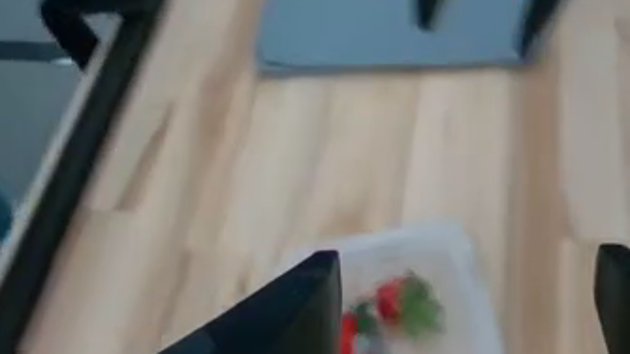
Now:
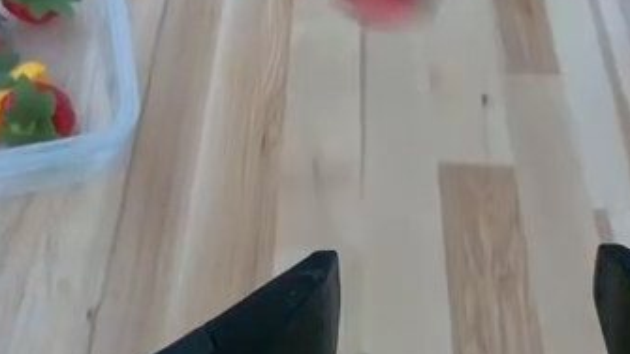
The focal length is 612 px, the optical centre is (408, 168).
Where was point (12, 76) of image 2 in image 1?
out of view
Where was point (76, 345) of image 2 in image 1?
out of view
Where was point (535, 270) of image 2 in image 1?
out of view
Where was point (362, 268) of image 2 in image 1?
out of view
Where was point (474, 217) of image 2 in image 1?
out of view
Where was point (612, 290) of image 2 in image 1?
on the gripper
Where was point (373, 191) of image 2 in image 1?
out of view
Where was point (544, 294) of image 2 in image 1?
out of view
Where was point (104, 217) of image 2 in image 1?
out of view
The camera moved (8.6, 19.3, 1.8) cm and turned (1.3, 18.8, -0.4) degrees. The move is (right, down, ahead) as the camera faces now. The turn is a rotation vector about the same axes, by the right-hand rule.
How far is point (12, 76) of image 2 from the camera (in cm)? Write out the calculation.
Same point in image 1: out of view, so can't triangulate
Depth by eye ≈ 30.8 cm
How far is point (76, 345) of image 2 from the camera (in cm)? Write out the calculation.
Same point in image 1: out of view, so can't triangulate
Depth by eye ≈ 26.5 cm
